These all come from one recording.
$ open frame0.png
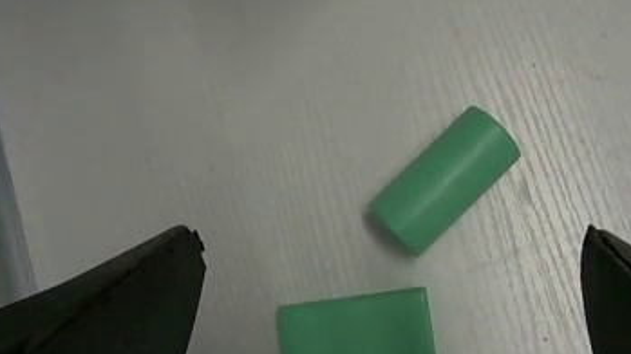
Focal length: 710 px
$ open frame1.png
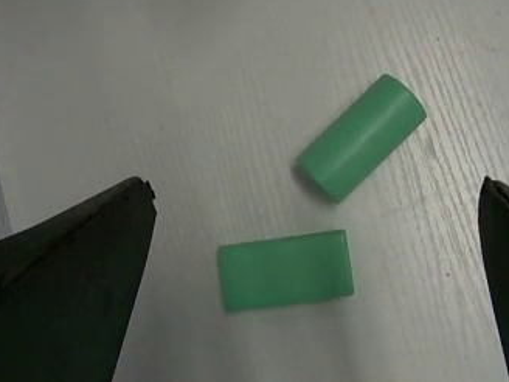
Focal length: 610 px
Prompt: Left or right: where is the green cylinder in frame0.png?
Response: Right.

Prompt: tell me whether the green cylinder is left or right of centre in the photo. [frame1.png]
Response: Right.

